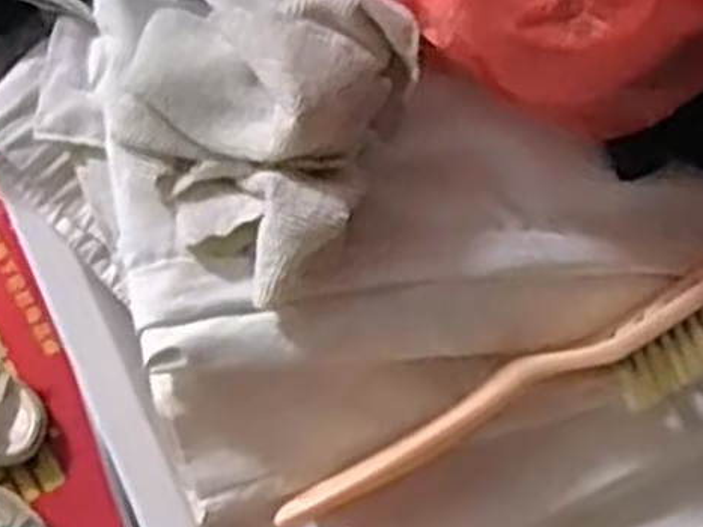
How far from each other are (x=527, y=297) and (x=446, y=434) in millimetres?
60

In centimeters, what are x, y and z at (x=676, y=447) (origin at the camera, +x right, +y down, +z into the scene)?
(12.5, 7.1, 45.1)

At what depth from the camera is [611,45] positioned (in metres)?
0.371

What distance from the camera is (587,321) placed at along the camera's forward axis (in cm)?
44.7

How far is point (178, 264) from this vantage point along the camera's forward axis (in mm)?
421

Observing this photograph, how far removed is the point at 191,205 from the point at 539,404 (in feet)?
0.497

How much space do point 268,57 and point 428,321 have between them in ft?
0.371

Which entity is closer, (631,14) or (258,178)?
(631,14)

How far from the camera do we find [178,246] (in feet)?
1.385

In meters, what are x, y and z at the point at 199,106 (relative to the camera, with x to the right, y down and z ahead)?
(-0.053, -0.054, 0.412)

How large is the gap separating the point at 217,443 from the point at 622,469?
154 mm

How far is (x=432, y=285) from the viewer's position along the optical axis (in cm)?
42.9

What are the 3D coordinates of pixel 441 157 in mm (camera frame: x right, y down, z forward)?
(34, -40, 448)

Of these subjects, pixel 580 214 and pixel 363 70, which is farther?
pixel 580 214

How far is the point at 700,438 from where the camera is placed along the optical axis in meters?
0.452

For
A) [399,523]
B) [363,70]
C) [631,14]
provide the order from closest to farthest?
[631,14] < [363,70] < [399,523]

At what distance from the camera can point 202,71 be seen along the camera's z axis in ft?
1.348

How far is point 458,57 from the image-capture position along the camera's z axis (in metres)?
0.396

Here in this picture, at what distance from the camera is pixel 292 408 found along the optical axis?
0.433 meters

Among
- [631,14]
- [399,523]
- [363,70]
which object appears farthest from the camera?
[399,523]

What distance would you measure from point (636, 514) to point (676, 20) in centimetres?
19.2

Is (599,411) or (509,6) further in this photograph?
(599,411)

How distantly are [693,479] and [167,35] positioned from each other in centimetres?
25.8
